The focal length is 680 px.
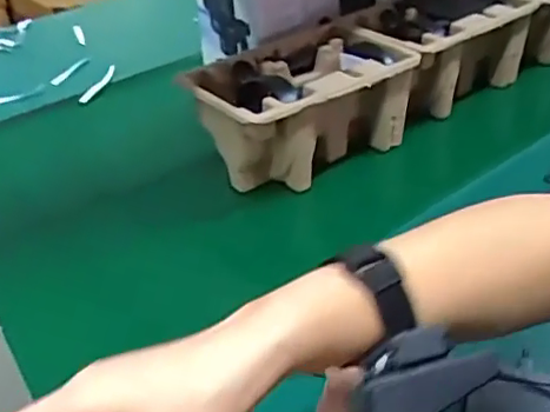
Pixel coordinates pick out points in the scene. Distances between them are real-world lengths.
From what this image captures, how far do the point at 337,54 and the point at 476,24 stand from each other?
17.0 centimetres

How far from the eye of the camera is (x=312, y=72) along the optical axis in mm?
752

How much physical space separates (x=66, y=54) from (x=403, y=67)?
632 millimetres

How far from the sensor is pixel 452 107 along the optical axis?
818 millimetres

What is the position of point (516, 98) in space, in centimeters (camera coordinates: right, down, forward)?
(32.0, -14.3, 89.0)

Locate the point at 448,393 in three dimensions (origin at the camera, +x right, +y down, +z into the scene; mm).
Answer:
(81, 88, 310)

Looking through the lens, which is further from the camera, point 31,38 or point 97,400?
point 31,38

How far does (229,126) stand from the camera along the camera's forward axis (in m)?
0.67

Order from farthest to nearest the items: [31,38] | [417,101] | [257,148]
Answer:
[31,38] → [417,101] → [257,148]

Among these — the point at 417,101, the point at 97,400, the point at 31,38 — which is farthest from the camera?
the point at 31,38

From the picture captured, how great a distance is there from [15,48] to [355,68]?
2.133 ft

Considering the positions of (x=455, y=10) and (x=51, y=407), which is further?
(x=455, y=10)

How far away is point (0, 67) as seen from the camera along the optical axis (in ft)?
3.74

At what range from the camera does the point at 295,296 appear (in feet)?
1.04

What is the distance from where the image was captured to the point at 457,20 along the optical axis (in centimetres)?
78.3

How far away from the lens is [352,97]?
691 millimetres

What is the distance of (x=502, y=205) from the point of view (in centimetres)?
37.4

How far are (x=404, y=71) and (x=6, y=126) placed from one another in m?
0.48

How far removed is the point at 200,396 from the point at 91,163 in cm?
62.4

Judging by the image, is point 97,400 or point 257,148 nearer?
point 97,400

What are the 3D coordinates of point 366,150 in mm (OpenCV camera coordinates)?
(105, -63, 770)

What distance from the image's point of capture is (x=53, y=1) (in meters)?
2.06
